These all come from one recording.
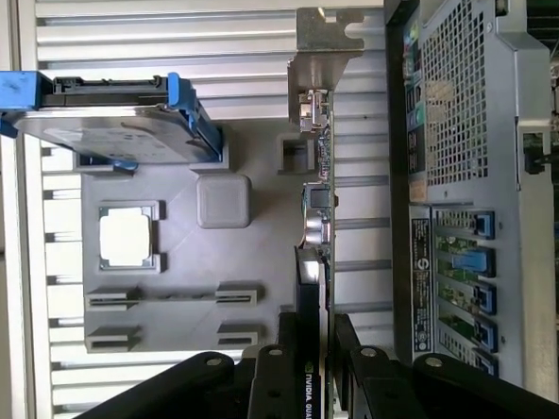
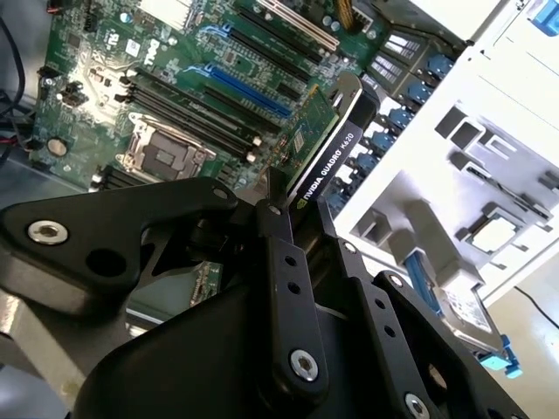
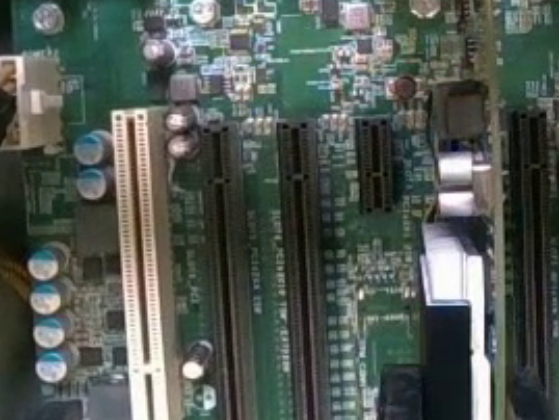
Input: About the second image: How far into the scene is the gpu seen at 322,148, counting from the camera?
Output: approx. 13.1 cm
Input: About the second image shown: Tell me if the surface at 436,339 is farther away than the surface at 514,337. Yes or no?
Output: no
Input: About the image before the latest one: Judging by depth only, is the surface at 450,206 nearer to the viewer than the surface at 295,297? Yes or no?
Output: no
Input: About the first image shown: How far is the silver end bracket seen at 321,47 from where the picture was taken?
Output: approx. 13.5 cm
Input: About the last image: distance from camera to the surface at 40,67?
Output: approx. 21.3 cm
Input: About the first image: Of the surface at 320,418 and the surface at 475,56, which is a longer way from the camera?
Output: the surface at 475,56
